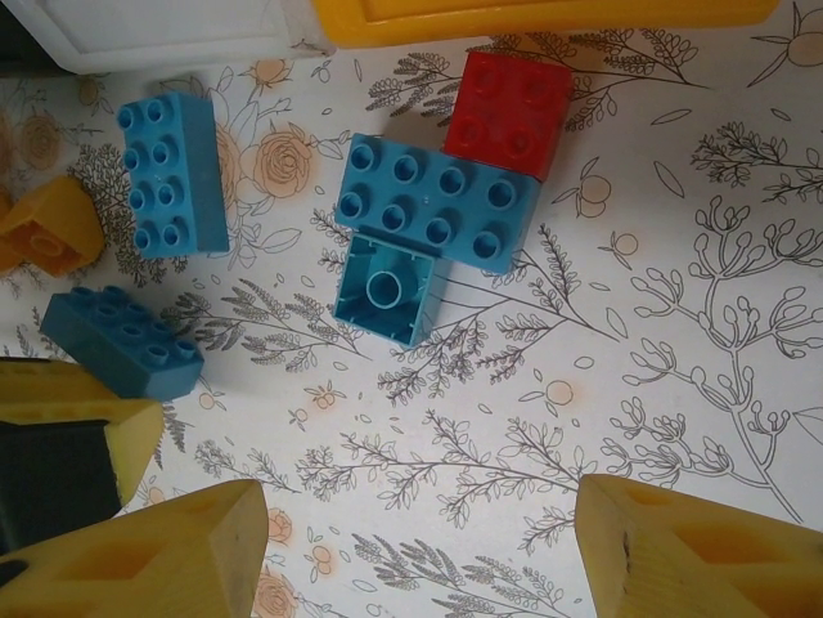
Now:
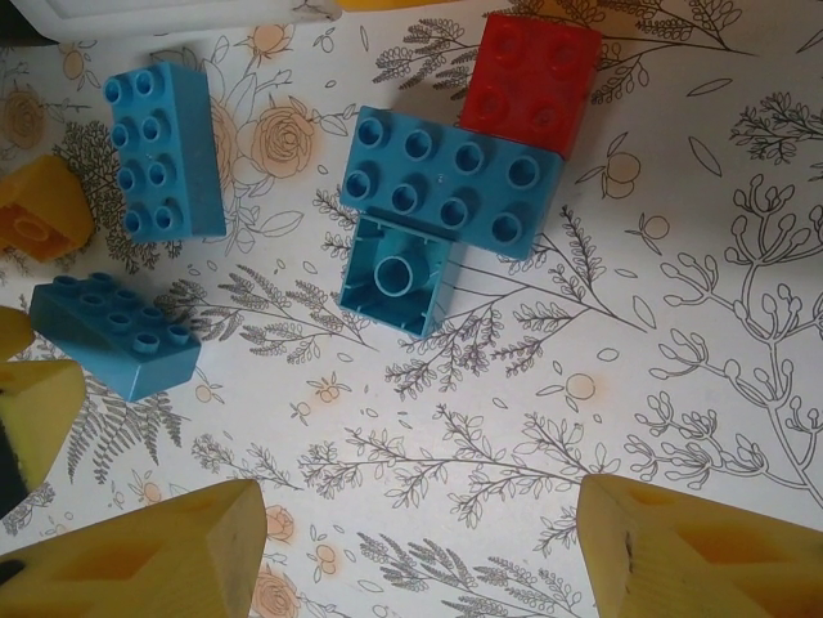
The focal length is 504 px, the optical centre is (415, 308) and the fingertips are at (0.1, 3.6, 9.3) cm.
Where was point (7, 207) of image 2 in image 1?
[24, 225]
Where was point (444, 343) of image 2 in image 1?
[432, 352]
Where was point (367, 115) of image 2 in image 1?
[359, 141]
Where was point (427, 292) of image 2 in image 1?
[415, 304]
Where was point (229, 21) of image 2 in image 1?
[234, 56]
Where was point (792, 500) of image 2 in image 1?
[756, 498]
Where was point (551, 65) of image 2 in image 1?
[525, 97]
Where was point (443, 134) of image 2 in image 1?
[428, 159]
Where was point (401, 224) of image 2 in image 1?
[391, 242]
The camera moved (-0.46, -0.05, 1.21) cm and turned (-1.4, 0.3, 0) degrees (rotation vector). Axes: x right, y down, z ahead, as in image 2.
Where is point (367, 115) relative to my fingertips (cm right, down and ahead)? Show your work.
In image 1: (359, 141)
Lens distortion: small
Without the rotation = (359, 141) rotated by (1.4, -0.3, 0) degrees = (356, 127)
Disparity in y = 127 - 115 = 12 px
Pixels from centre = 127 - 308 = -181 px
Depth = (focal length · move down - pixels from centre · move ahead) / disparity = (504 · (-0.05) - (-181) · 1.21) / 12 = (-25.2 - (-219.01)) / 12 = 193.81 / 12 = 16.2 cm
Right of the camera = (x - centre x) · depth / focal length = (367 - 415) · 16.2 / 504 = -1.5 cm
Down from the camera = (y - centre y) · depth / focal length = (115 - 308) · 16.2 / 504 = -6.2 cm
From the fingertips = (right, down, depth) - fingertips = (-1.5, -6.2, 16.2) - (0.1, 3.6, 9.3) = (-1.6, -9.8, 6.9) cm
Would the fingertips close on that exact spot? no
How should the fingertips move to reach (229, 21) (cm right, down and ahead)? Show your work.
In image 1: (234, 56)
Lens distortion: small
Without the rotation = (234, 56) rotated by (1.4, -0.3, 0) degrees = (229, 40)
Disparity in y = 40 - 21 = 19 px
Pixels from centre = 40 - 308 = -268 px
Depth = (focal length · move down - pixels from centre · move ahead) / disparity = (504 · (-0.05) - (-268) · 1.21) / 19 = (-25.2 - (-324.28)) / 19 = 299.08 / 19 = 15.7 cm
Right of the camera ≈ -5.9 cm
Down from the camera ≈ -9.1 cm
From the fingertips = (right, down, depth) - fingertips = (-5.9, -9.1, 15.7) - (0.1, 3.6, 9.3) = (-6.0, -12.7, 6.4) cm
Would the fingertips close on that exact spot? no
